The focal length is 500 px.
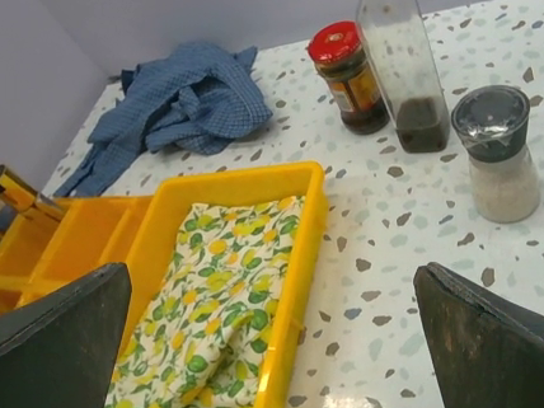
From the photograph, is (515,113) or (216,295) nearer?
(515,113)

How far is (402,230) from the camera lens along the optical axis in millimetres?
547

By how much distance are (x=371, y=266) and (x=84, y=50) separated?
0.858 metres

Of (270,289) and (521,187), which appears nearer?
(521,187)

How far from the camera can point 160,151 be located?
2.796 ft

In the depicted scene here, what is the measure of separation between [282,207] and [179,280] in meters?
0.155

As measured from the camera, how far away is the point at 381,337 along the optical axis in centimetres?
48.6

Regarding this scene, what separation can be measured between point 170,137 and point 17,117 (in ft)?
1.236

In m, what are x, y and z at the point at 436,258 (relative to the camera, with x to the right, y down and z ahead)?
(0.168, 0.056, 0.509)

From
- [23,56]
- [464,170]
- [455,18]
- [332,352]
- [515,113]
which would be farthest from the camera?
[23,56]

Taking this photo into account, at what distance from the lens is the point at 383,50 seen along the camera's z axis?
1.609 feet

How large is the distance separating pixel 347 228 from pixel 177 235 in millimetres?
240

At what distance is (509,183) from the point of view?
0.455 m

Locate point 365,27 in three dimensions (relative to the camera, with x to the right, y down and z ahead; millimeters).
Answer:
(90, -170, 482)

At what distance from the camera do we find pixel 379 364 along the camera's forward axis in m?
0.472

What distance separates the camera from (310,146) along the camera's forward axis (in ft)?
2.266

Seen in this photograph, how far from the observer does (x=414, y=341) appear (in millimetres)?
469

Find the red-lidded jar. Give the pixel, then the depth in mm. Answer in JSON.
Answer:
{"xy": [347, 74], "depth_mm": 579}
